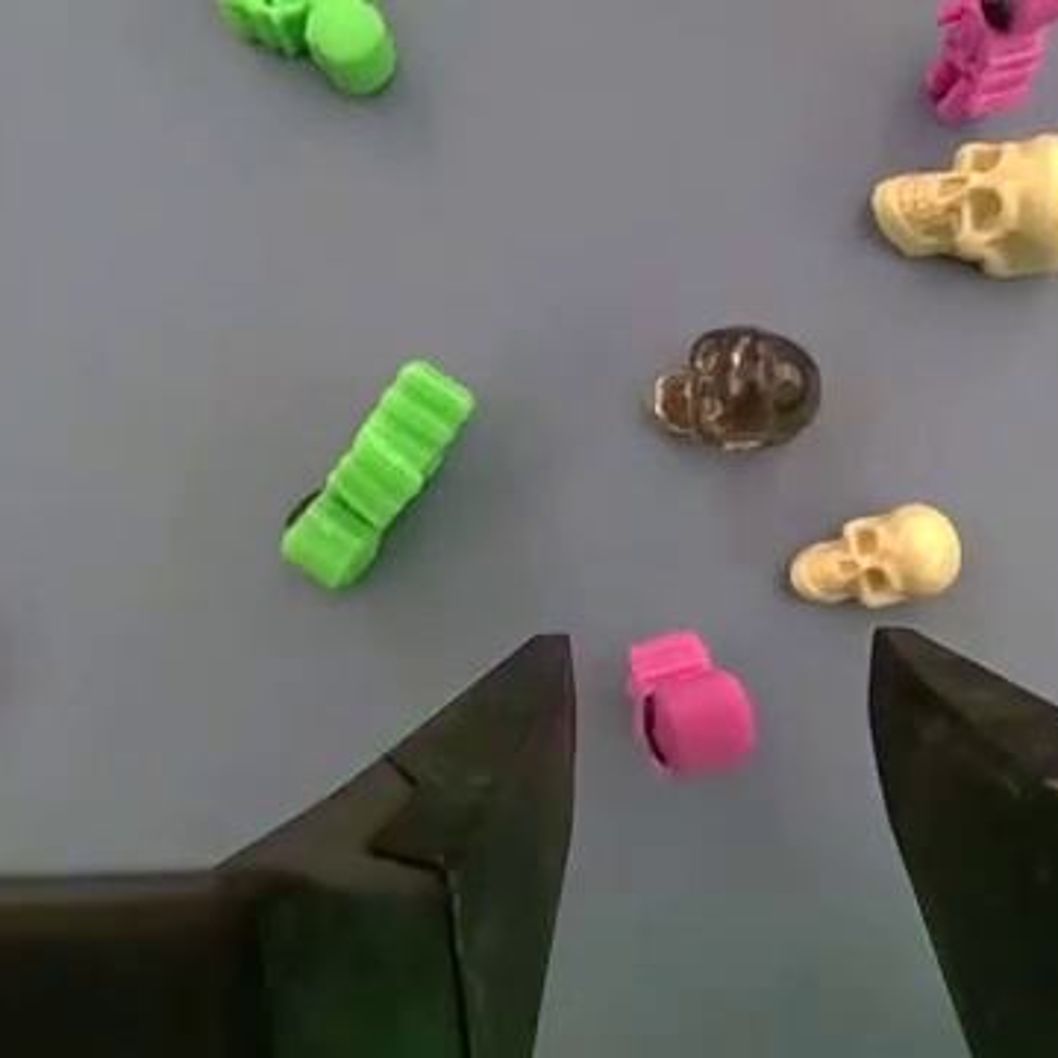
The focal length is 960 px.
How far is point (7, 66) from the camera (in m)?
0.147
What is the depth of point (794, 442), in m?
0.152
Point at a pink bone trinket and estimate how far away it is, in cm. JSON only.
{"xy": [695, 718], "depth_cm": 11.4}
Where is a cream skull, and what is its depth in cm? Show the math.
Pixel: (1006, 210)
Endpoints: (982, 144), (994, 273)
Apparent size = √((994 - 982)² + (273 - 144)²) = 130 px
True size ≈ 2.0 cm
Distance = focal length · true size / apparent size = 960 · 2.0 / 130 = 14.8 cm
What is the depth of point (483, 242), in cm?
15.1
